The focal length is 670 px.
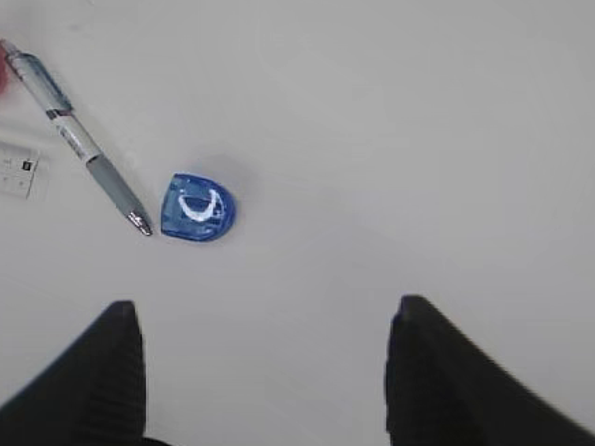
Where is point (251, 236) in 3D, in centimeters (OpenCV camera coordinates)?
(-2.6, 0.8, 38.4)

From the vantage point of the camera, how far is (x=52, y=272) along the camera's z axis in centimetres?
38.8

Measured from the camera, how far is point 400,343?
0.360 feet

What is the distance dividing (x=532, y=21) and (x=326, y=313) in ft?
0.666

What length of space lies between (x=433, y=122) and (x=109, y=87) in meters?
0.191

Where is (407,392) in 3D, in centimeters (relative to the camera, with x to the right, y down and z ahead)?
(1.7, 2.6, 10.8)

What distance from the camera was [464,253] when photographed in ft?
1.241

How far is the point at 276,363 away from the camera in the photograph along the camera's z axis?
1.246 feet

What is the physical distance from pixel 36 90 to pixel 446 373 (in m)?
0.354

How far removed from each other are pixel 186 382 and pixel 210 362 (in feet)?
0.058

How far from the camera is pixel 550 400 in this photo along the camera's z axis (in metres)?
0.372

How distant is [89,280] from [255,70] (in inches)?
6.15

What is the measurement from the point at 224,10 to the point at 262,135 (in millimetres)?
80

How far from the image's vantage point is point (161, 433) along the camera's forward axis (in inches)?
14.99

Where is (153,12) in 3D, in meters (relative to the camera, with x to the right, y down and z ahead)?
(-0.087, -0.127, 0.394)

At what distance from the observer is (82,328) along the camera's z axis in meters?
0.386

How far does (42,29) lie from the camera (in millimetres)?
397

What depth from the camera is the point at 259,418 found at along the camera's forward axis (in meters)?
0.379
